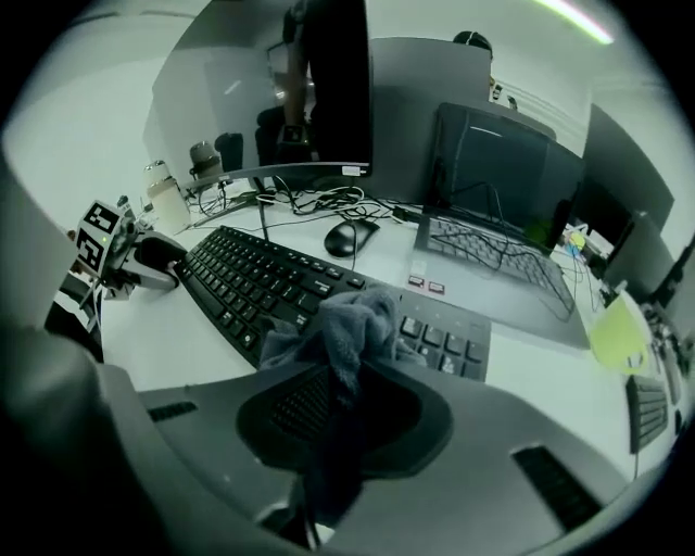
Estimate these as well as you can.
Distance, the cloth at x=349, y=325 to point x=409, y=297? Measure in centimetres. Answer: 7.8 centimetres
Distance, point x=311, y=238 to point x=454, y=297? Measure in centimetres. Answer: 22.9 centimetres
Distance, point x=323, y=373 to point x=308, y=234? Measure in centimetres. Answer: 24.2 centimetres
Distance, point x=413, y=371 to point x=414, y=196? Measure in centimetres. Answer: 36.6 centimetres
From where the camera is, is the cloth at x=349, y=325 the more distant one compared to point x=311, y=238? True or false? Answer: False
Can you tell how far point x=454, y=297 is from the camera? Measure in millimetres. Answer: 165 millimetres
